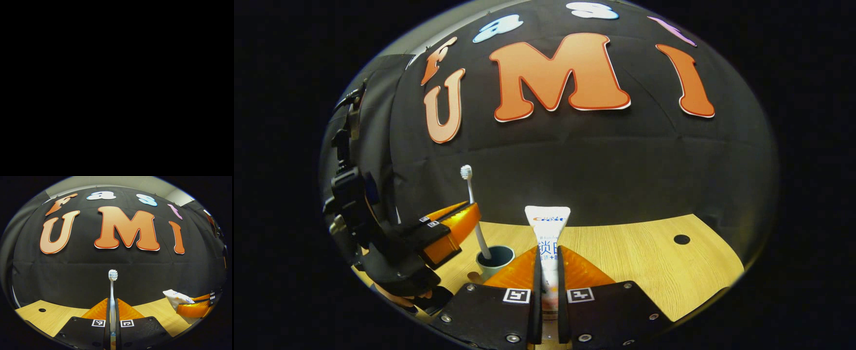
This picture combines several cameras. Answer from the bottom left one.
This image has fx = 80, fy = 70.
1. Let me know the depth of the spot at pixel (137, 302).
Estimated at 161 mm.
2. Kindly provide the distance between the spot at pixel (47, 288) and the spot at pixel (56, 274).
~58 mm
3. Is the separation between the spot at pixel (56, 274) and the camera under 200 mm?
Yes.
